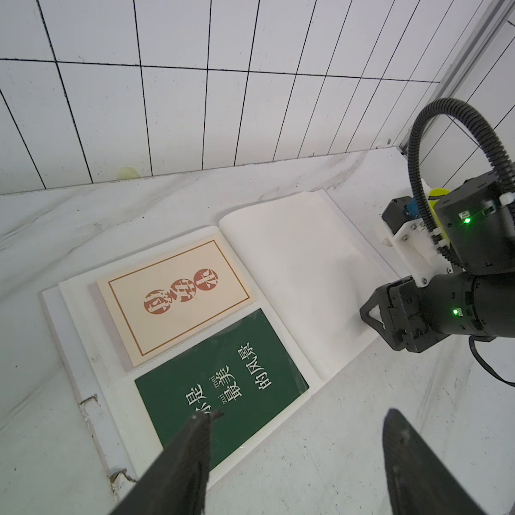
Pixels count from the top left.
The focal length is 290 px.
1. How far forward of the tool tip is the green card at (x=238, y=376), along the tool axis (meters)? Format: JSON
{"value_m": 0.152}
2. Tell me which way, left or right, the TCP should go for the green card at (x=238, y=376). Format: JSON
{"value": "left"}
